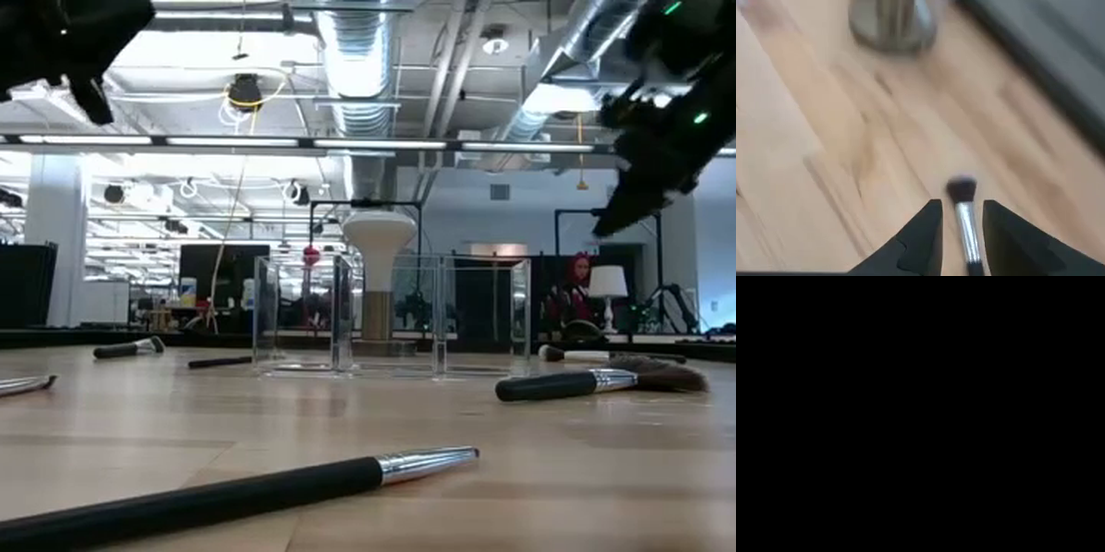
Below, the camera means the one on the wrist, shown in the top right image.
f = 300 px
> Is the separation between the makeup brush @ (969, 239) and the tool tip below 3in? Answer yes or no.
No
